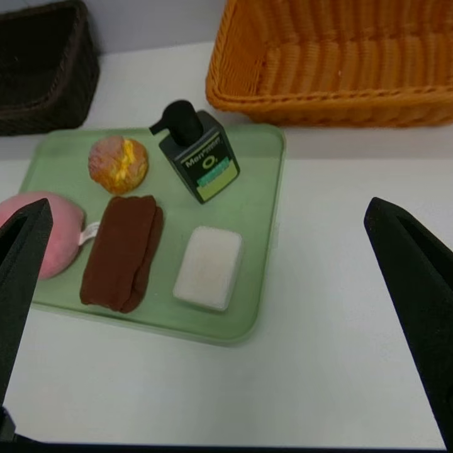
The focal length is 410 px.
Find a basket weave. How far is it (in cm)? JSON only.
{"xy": [352, 63], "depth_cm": 49.0}
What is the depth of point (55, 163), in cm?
61.2
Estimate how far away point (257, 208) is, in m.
0.468
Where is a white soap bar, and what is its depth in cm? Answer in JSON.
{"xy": [209, 269], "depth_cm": 42.9}
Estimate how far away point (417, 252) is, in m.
0.092
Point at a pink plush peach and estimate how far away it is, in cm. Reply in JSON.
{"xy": [66, 212], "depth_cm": 51.6}
